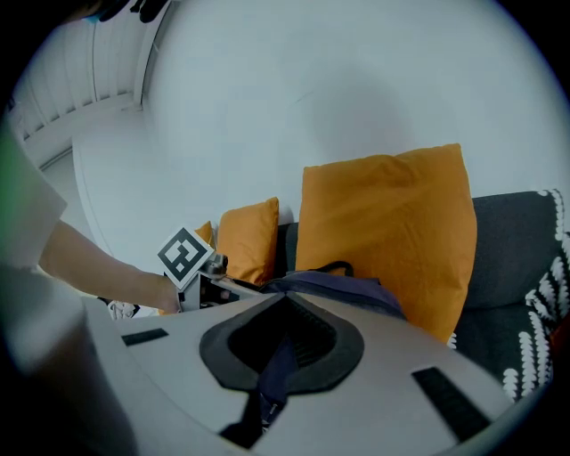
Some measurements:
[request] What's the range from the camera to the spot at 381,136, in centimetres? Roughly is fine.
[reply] It's 25 centimetres away.
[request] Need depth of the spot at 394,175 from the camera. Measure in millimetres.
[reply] Approximately 187 millimetres.
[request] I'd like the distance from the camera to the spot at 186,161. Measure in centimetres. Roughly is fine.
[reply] 81 centimetres.
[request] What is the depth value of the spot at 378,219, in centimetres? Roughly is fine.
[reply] Maybe 19 centimetres.
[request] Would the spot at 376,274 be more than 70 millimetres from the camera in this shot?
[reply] Yes
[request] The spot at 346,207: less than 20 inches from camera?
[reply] Yes
